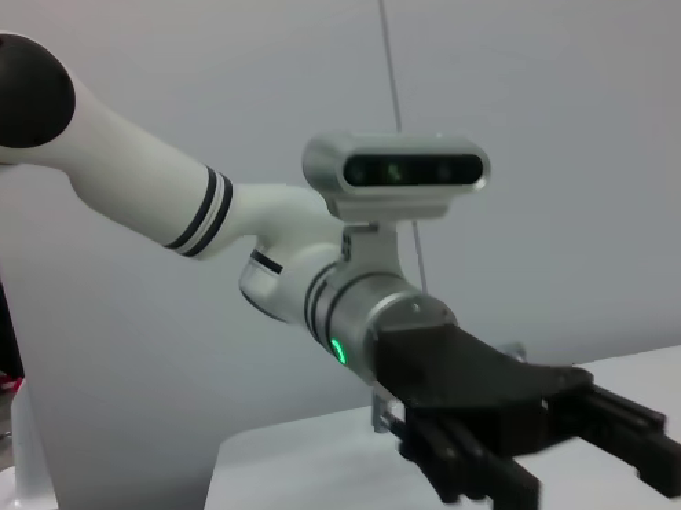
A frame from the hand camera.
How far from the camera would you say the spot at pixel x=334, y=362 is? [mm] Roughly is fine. 845
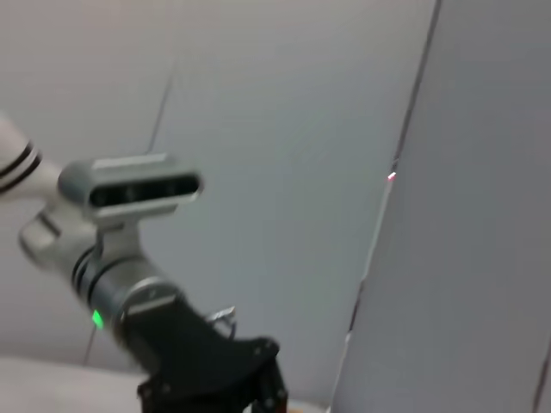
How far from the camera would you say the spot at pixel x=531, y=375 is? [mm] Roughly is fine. 577
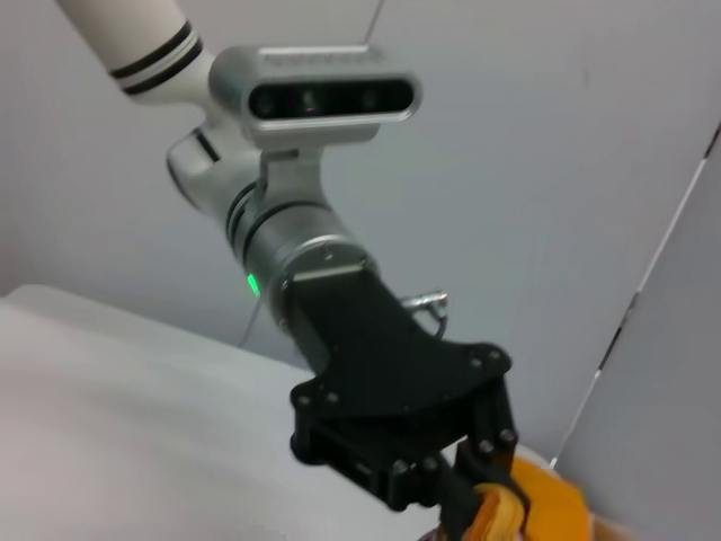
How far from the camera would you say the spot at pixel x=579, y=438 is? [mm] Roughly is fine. 876
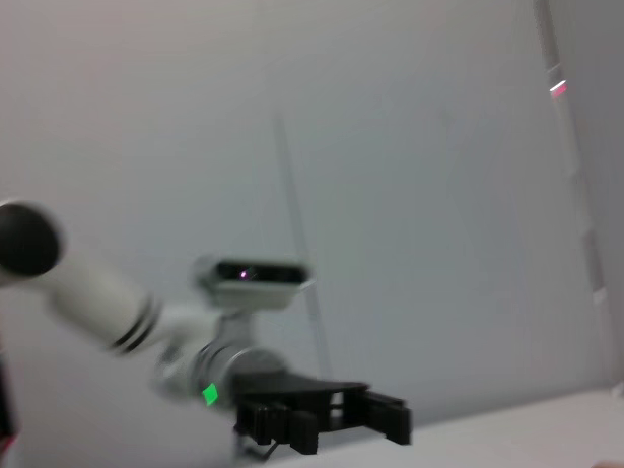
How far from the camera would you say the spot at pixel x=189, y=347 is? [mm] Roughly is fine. 523
